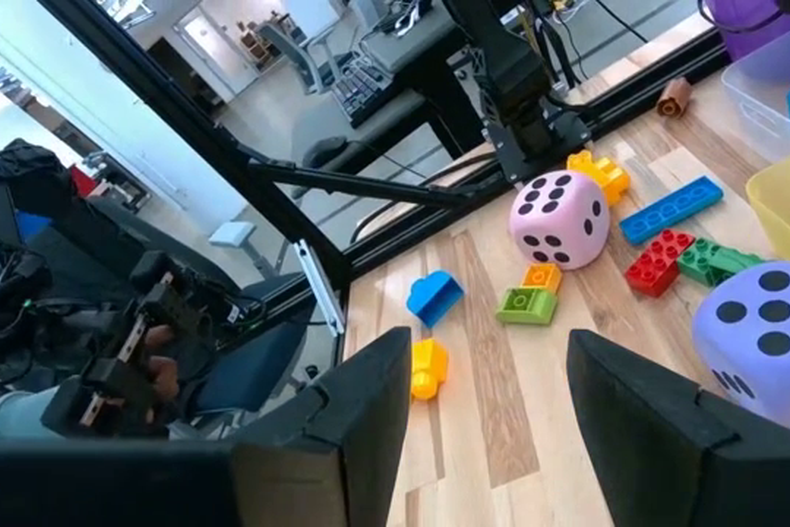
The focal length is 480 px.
- Is `depth(the pink die @ (x=561, y=217)) - depth(the purple die @ (x=776, y=334))` positive or negative?
= positive
- If depth is the z coordinate along the optical axis, pointing away from the lens, is the depth of the pink die @ (x=561, y=217) higher than that of the purple die @ (x=776, y=334)?
= yes
- When the wrist drifts left in the image from above the pink die @ (x=561, y=217), is it going away from or toward the purple die @ (x=776, y=334)?
= away from
- Suppose the image is a map with north at the top. Is the pink die @ (x=561, y=217) north of the purple die @ (x=776, y=334)?
= yes
- Suppose the wrist-camera picture is spun 180 degrees. Of the purple die @ (x=776, y=334) or the pink die @ (x=561, y=217), which ends up closer to the image's bottom?
= the pink die
- If the purple die @ (x=776, y=334) were slid sideways to the farther side edge of the photo, which edge would it reach, right or left?
= left
